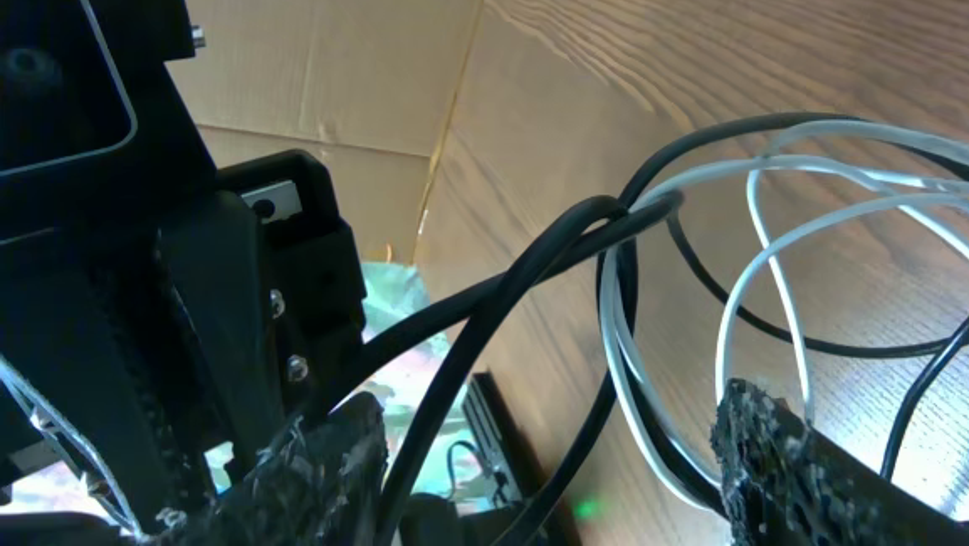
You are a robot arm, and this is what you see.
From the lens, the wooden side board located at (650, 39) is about 18.4 inches away.
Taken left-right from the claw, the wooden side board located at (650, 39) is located 3.9 inches to the right.
